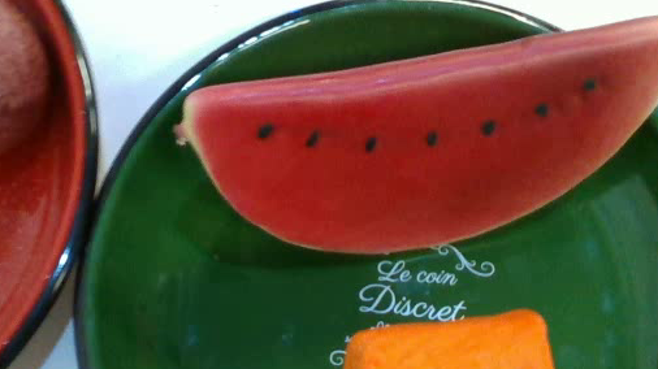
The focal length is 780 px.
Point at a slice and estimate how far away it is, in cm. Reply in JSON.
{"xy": [431, 150], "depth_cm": 25.0}
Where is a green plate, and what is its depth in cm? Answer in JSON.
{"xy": [215, 325], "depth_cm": 29.5}
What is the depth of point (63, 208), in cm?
27.6
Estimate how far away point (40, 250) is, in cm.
28.8
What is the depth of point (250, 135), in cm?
23.3
